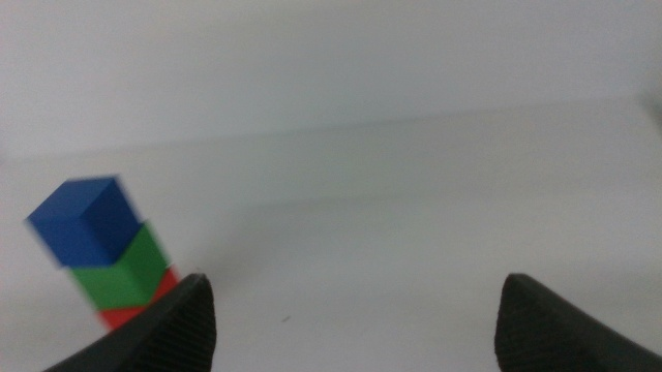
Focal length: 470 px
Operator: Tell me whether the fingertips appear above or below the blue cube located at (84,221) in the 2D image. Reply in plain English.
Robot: The fingertips appear below the blue cube located at (84,221) in the 2D image.
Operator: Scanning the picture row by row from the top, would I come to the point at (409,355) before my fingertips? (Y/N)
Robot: N.
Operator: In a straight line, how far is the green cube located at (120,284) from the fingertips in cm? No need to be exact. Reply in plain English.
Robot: My estimate: 31 centimetres.
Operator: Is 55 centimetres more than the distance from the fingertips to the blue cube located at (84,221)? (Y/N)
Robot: Y
